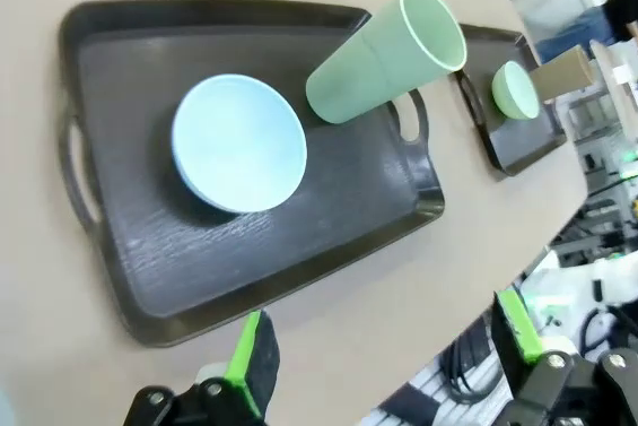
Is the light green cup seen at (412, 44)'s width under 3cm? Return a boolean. False
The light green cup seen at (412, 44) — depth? Somewhere near 33.0cm.
